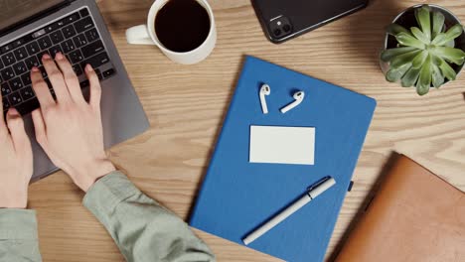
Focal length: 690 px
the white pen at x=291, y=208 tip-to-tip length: 0.144 meters.
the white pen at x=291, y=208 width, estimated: 0.011 meters.
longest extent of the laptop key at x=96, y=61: 0.037 meters.
